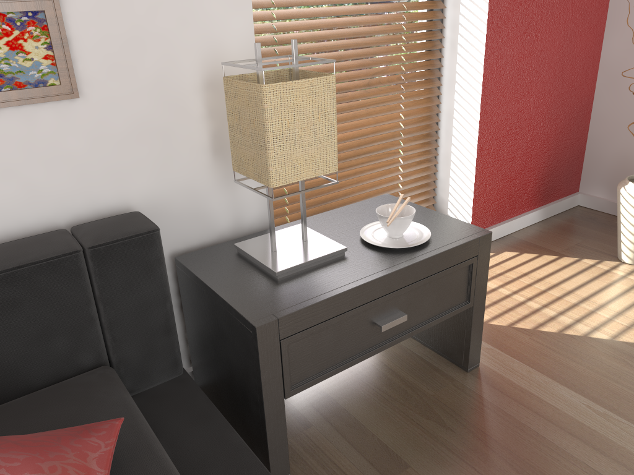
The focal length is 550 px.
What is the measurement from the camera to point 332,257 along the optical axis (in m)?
1.30

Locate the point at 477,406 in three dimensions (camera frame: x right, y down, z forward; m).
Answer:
(0.42, 0.44, 1.43)

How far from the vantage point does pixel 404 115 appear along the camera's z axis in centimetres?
210

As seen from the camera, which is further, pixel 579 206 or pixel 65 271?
pixel 579 206

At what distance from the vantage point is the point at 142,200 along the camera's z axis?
1.30 metres

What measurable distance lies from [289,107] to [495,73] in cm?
124

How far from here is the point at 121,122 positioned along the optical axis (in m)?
1.22

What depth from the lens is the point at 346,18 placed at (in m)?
1.82

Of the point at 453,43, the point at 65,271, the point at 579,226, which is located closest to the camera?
the point at 65,271

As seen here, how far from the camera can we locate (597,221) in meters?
2.50

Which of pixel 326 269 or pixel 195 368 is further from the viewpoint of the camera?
pixel 195 368

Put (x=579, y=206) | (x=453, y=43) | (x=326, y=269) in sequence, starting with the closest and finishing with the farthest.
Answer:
1. (x=326, y=269)
2. (x=453, y=43)
3. (x=579, y=206)

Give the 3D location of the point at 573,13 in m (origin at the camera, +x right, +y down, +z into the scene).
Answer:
(1.04, -0.91, 2.22)

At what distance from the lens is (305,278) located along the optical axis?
1.22 meters

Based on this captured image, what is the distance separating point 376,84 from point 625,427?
1302 mm

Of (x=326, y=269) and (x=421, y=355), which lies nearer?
(x=326, y=269)

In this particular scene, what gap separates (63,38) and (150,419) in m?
0.80

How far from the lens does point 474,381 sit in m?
1.52

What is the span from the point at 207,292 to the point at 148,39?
568 mm

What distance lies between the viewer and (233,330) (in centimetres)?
115

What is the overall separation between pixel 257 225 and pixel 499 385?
80 centimetres

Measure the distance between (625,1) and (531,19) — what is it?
1.79ft

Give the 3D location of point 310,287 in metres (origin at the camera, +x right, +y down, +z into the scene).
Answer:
(-0.01, 0.11, 1.18)
